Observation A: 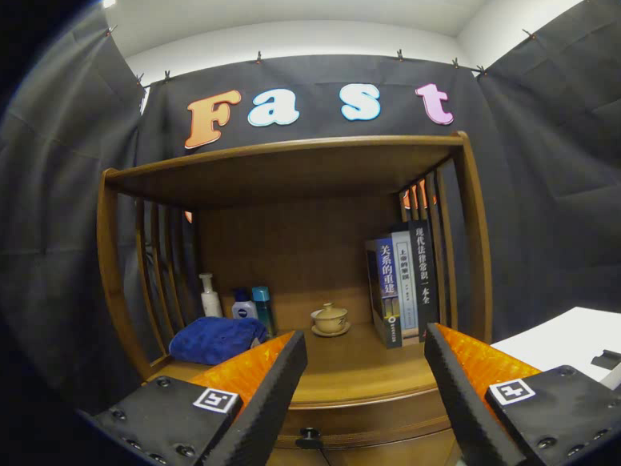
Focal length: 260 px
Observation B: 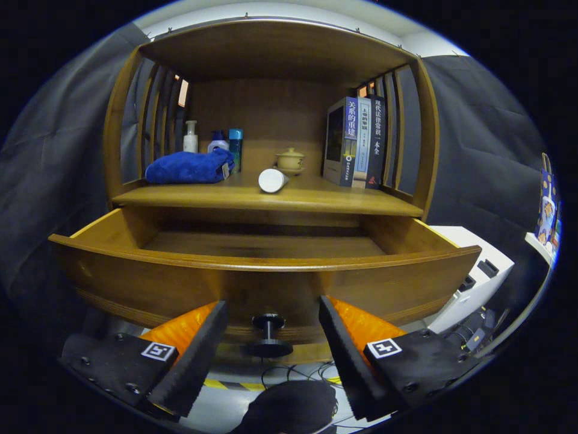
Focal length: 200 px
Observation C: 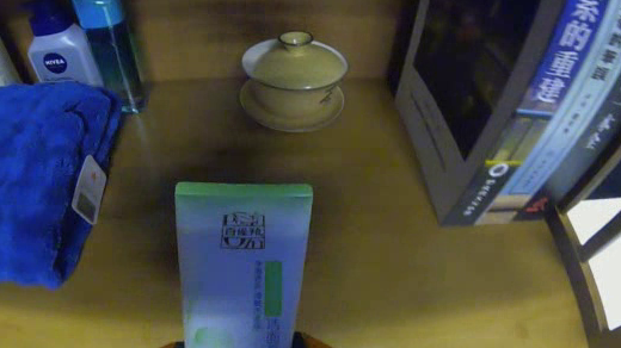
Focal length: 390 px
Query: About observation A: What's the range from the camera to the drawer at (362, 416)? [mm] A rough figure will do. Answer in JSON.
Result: {"estimate_mm": 292}
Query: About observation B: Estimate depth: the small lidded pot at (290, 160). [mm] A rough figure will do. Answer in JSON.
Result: {"estimate_mm": 532}
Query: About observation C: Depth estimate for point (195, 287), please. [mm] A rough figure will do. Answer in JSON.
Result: {"estimate_mm": 115}
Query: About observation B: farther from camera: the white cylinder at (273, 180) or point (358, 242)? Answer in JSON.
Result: {"estimate": "point (358, 242)"}
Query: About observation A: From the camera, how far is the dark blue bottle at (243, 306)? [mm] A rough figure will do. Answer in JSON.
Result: {"estimate_mm": 642}
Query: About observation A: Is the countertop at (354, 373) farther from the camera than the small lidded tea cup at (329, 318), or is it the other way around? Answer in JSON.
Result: {"estimate": "small lidded tea cup"}
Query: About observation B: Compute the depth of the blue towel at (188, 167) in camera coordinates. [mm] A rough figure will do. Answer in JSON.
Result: {"estimate_mm": 354}
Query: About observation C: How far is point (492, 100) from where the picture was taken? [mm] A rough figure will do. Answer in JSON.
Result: {"estimate_mm": 229}
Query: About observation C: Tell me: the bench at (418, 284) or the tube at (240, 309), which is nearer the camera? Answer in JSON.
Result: {"estimate": "tube"}
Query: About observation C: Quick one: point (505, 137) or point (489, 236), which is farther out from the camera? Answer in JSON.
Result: {"estimate": "point (489, 236)"}
